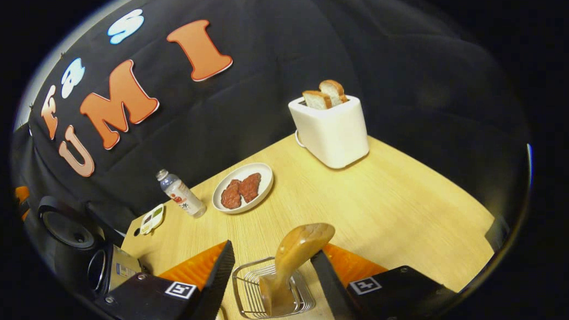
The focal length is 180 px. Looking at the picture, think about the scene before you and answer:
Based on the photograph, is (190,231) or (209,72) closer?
(190,231)

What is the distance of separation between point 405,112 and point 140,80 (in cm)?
99.5

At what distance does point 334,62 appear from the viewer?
1.926 feet

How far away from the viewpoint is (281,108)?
0.646 m

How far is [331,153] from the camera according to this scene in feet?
1.204

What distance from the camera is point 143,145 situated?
535 millimetres

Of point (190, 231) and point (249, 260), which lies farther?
point (190, 231)

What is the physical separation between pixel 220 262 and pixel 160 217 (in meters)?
0.637

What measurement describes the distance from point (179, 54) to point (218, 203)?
59.9cm

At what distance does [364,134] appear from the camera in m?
0.350

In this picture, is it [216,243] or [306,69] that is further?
[306,69]

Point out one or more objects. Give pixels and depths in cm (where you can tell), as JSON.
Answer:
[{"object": "open rice cooker", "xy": [105, 269]}, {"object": "wooden spoon", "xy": [298, 247]}, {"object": "plate", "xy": [246, 172], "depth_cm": 54.6}, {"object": "small bottle", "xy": [181, 192], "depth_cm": 42.2}, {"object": "white toaster", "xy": [332, 129], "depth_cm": 33.0}, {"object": "wooden table", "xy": [397, 206], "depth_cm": 25.2}]

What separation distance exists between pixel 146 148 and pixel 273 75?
0.597m

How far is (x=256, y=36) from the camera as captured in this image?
477mm

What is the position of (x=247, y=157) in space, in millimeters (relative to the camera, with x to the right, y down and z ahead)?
(-150, -13, 705)

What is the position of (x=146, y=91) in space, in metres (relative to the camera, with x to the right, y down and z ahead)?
(-0.494, -0.295, 0.442)

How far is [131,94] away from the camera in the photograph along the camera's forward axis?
41.6 cm

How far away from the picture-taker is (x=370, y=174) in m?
0.348
